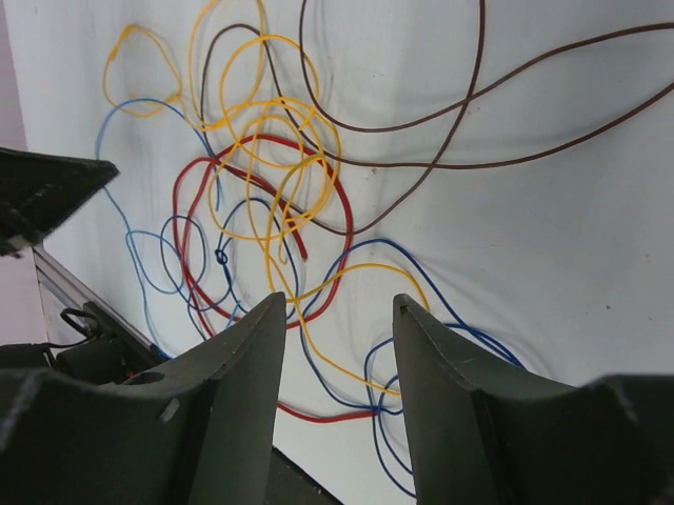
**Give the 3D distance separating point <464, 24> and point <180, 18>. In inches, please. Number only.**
8.7

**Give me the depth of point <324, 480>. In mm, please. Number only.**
313

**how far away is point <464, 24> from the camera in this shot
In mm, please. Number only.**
177

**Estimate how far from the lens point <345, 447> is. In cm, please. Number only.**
28.9

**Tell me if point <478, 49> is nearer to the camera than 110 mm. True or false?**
False.

